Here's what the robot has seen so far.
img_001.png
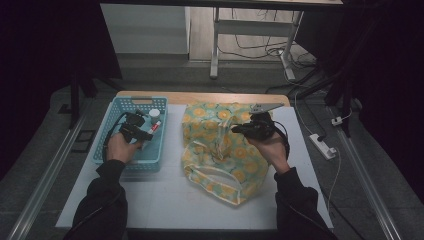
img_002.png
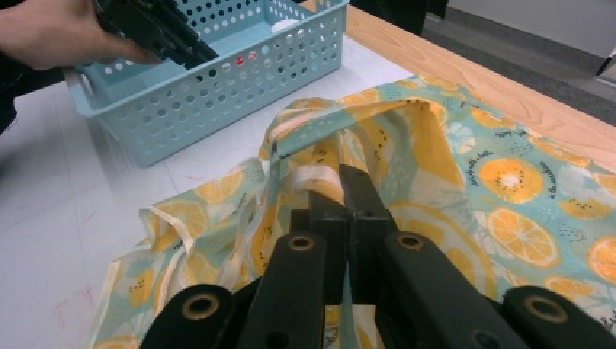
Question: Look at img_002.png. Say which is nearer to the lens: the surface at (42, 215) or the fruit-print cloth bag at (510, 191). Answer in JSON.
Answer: {"result": "fruit-print cloth bag at (510, 191)"}

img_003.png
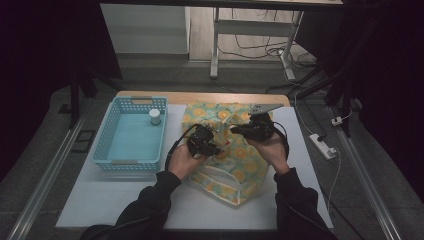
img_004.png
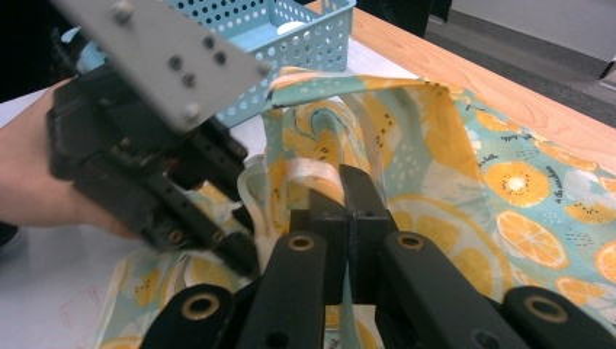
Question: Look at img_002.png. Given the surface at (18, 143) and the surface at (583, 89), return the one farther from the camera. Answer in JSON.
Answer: {"result": "surface at (583, 89)"}

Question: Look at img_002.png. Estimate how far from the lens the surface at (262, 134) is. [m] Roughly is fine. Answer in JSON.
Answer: {"result_m": 0.34}

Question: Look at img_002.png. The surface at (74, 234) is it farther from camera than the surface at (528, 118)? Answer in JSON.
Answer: {"result": false}

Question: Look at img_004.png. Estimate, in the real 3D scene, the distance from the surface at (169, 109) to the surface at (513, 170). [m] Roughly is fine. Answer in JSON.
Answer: {"result_m": 0.28}

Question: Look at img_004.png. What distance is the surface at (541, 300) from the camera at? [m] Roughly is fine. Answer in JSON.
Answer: {"result_m": 0.06}

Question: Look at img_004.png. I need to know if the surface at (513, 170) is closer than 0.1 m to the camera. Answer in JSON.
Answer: {"result": false}

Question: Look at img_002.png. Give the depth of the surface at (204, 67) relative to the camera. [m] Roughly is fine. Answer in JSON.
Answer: {"result_m": 0.29}

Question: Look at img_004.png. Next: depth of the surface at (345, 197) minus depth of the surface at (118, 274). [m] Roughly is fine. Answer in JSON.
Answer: {"result_m": -0.16}

